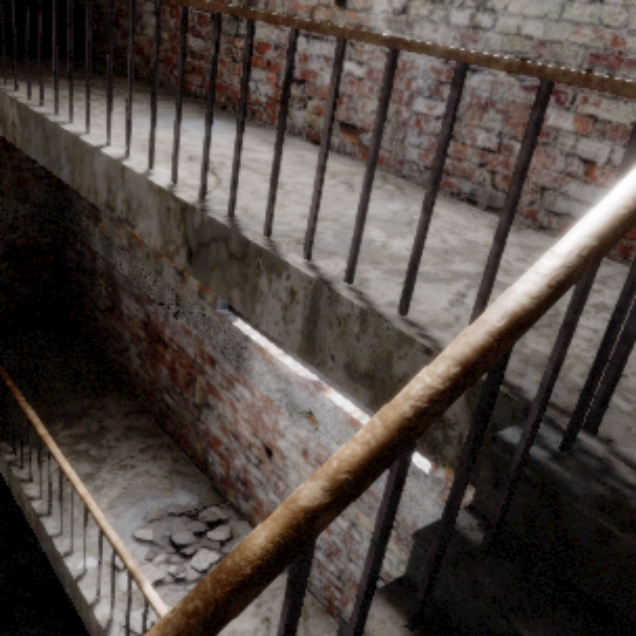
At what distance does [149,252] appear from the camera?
6.86m

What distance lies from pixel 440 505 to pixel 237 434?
2363 mm

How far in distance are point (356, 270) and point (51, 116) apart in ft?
8.83

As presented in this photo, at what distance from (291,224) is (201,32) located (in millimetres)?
3364

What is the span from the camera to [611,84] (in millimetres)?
1557

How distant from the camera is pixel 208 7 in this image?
8.95 ft

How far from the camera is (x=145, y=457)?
6.79m

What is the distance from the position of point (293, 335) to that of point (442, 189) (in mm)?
1790

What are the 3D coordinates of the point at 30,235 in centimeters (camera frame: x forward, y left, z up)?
(841, 366, 103)

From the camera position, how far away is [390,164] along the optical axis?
4.17m

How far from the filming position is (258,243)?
2601 millimetres

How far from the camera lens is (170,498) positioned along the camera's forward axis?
6281 mm

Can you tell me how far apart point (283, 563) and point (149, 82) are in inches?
238

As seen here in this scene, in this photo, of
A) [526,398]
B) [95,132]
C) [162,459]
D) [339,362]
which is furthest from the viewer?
[162,459]

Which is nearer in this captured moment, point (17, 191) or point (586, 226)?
point (586, 226)

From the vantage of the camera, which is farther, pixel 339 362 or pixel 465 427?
pixel 339 362

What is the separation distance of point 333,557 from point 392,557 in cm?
69

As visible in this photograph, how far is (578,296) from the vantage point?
4.21ft

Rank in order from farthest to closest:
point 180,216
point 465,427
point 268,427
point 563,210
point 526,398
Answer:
1. point 268,427
2. point 563,210
3. point 180,216
4. point 465,427
5. point 526,398

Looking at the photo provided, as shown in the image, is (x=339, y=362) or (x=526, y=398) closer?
(x=526, y=398)

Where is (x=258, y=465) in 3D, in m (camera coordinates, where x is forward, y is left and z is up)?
(5.86, 0.54, -1.32)

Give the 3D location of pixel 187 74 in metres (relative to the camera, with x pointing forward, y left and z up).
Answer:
(5.80, 1.13, 2.07)

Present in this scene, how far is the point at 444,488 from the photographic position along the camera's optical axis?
4200mm
